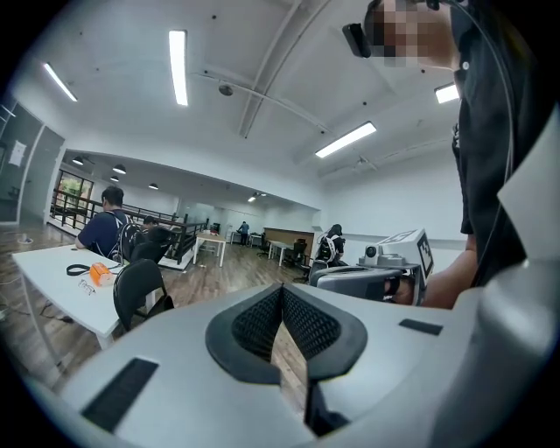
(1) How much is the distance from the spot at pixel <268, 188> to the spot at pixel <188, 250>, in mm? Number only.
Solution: 3081
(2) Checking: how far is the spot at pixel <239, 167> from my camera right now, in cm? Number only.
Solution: 297.8
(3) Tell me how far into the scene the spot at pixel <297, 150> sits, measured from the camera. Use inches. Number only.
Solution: 128.5
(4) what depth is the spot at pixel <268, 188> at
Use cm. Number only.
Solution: 329.6
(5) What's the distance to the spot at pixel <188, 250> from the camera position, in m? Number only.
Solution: 3.535
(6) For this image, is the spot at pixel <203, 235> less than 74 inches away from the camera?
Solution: no
